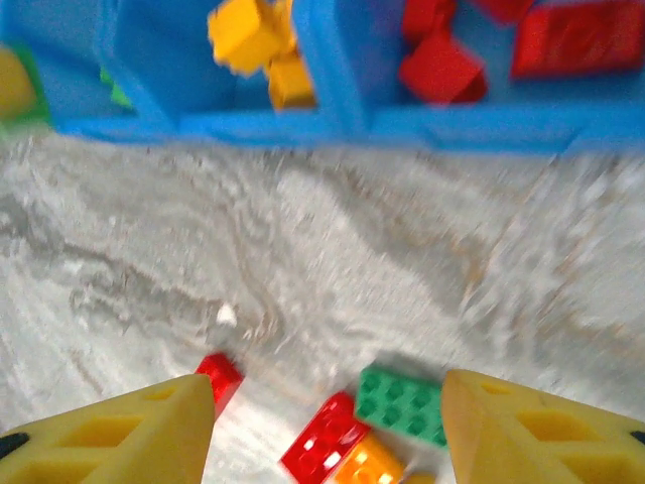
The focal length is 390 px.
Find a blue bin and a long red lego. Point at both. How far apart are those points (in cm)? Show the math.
Blue bin: pixel (592, 113), depth ≈ 16.9 cm
Long red lego: pixel (333, 433), depth ≈ 25.5 cm
Offset across the image ≈ 21.2 cm
Depth offset = 25.5 − 16.9 = 8.6 cm
Total distance = √(offset across the image² + depth offset²) = √(21.2² + 8.6²) = 22.9 cm
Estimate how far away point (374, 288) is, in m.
0.271
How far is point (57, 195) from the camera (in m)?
0.458
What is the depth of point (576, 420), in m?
0.068
